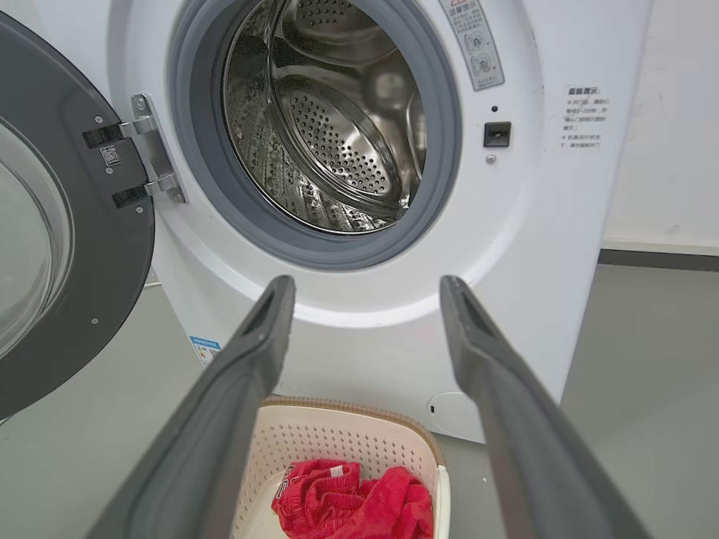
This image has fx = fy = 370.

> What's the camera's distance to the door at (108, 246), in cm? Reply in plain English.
The camera sees the door at (108, 246) at a depth of 44.5 cm.
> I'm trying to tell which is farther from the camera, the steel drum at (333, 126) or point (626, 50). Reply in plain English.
Looking at the steel drum at (333, 126) and point (626, 50), the one further back is the steel drum at (333, 126).
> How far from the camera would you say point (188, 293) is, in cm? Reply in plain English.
From the viewpoint of this photo, point (188, 293) is 59.8 cm away.
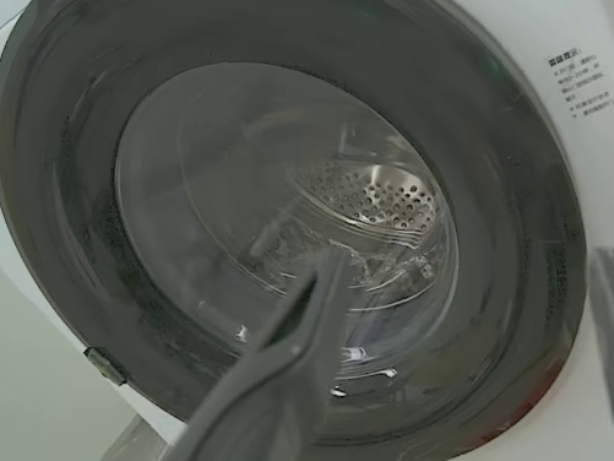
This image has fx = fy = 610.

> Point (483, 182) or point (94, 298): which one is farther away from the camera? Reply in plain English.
Of point (483, 182) and point (94, 298), the more remote from the camera is point (94, 298).
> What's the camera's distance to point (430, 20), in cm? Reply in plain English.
Seen from the camera, point (430, 20) lies at a depth of 35.4 cm.
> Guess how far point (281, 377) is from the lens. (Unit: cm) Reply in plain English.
The distance from the camera to point (281, 377) comes out to 8.9 cm.
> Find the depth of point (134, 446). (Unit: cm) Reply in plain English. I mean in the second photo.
From the lens, point (134, 446) is about 152.3 cm away.
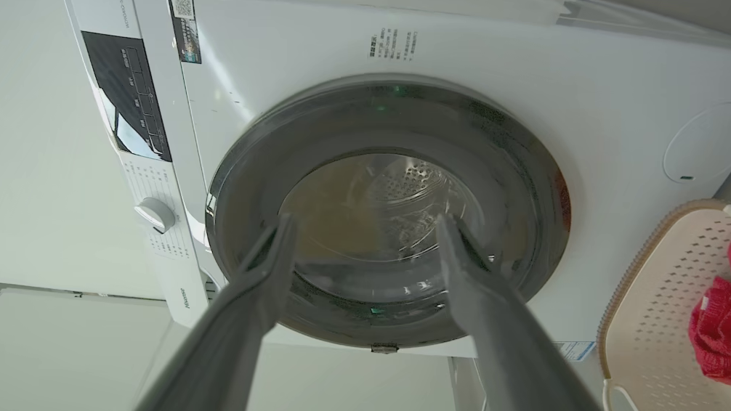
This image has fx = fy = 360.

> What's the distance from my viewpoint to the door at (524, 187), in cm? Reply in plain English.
From the lens, the door at (524, 187) is about 43.0 cm away.
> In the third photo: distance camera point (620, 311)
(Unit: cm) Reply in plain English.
The picture puts point (620, 311) at a depth of 50.7 cm.
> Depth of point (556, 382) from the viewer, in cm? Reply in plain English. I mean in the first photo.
The estimated depth of point (556, 382) from the camera is 44.5 cm.
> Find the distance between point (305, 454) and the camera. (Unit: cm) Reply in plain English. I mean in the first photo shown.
Point (305, 454) appears at a camera distance of 56.4 cm.
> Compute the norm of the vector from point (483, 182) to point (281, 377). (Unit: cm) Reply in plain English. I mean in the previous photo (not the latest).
As the crow flies, point (483, 182) to point (281, 377) is 34.2 cm.
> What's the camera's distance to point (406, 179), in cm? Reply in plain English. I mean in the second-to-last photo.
Point (406, 179) appears at a camera distance of 51.6 cm.
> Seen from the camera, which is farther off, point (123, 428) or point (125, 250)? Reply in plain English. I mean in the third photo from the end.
For point (123, 428) versus point (125, 250), the deeper object is point (123, 428).
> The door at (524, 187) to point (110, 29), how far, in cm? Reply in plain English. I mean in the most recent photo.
Measured in 3D, the distance from the door at (524, 187) to point (110, 29) is 49.5 cm.
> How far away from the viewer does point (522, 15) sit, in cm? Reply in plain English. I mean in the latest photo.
In camera coordinates, point (522, 15) has a depth of 38.9 cm.
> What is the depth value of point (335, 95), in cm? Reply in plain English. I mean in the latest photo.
The z-distance from the camera to point (335, 95) is 35.9 cm.
